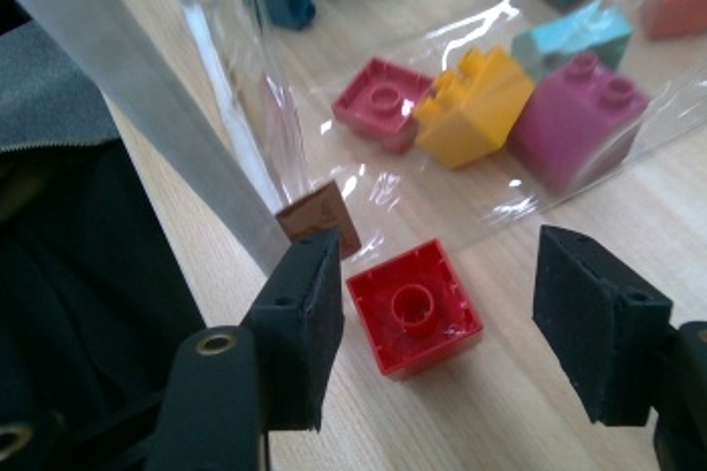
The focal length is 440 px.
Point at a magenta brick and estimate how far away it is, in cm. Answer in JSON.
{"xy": [576, 128], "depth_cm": 14.2}
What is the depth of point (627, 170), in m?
0.161
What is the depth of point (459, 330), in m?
0.132
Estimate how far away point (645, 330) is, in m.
0.070
